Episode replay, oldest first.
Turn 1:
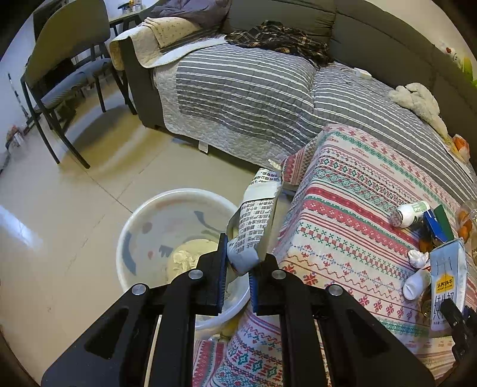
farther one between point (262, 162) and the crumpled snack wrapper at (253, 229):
point (262, 162)
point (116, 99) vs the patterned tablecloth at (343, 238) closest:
patterned tablecloth at (343, 238)
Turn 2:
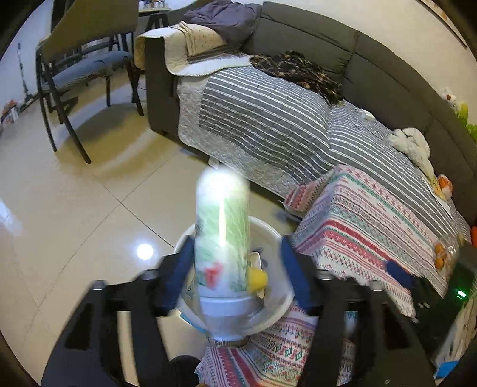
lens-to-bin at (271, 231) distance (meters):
0.291
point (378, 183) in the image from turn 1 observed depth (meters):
0.261
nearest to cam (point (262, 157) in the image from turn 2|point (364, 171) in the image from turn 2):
point (364, 171) in the image from turn 2
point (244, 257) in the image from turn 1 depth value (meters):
0.079
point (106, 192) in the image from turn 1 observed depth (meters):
0.616
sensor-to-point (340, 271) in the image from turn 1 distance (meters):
0.185
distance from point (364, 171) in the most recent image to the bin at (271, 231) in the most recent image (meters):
0.366
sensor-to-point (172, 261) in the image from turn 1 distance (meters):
0.359
